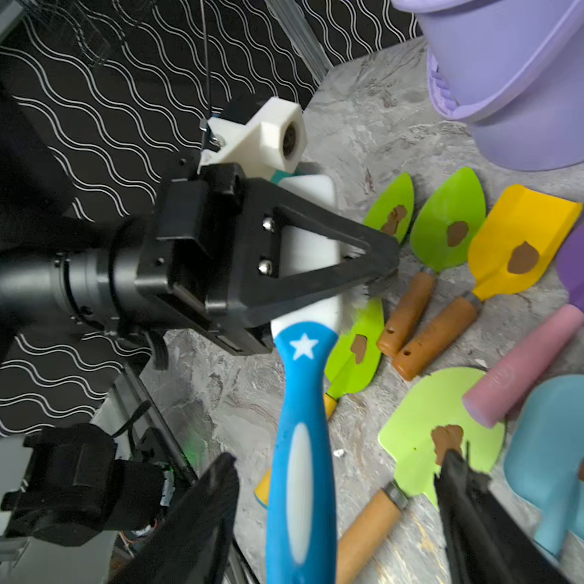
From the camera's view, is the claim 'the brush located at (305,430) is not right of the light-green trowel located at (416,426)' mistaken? no
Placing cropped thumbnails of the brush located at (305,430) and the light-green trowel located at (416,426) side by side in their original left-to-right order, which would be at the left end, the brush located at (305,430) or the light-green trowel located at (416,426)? the brush
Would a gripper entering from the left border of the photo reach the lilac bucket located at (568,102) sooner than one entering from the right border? no
